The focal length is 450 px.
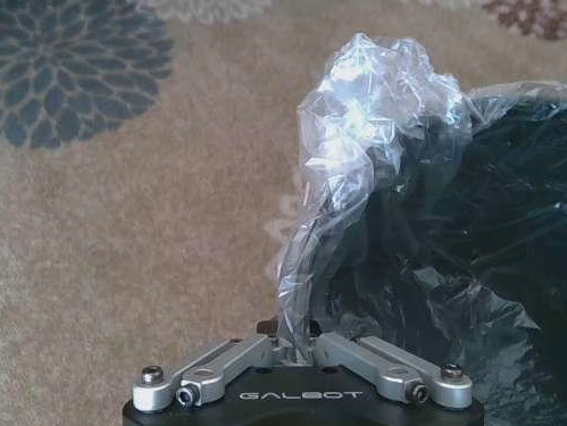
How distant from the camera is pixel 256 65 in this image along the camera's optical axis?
72.1 cm

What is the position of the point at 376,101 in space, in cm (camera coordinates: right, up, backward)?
(3.9, 4.7, -19.1)

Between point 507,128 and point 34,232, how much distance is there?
0.492 m

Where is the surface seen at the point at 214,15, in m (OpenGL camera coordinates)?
(-0.119, 0.338, -0.768)

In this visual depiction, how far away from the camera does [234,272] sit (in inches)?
20.64

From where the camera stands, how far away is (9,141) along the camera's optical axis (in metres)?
0.561

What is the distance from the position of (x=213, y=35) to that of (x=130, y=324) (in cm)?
49.4

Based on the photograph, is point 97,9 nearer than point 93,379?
No

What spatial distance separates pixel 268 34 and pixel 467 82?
0.351 m

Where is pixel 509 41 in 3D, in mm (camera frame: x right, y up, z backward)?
(435, 330, -885)

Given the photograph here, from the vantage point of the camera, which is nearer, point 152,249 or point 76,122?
point 152,249

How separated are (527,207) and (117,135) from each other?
513 mm

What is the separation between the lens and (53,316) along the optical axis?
45.8cm

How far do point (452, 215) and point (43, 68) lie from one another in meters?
0.629

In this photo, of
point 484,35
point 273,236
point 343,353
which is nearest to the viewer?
point 343,353

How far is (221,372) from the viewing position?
140 mm

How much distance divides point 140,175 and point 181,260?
0.133 metres

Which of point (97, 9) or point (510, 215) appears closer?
point (510, 215)

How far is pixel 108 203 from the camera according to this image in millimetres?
541

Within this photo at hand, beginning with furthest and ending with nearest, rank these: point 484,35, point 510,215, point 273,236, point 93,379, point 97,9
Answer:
point 484,35
point 97,9
point 273,236
point 93,379
point 510,215

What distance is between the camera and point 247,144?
63.0cm

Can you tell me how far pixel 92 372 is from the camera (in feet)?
1.433

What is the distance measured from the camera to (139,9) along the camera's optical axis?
74.2 cm
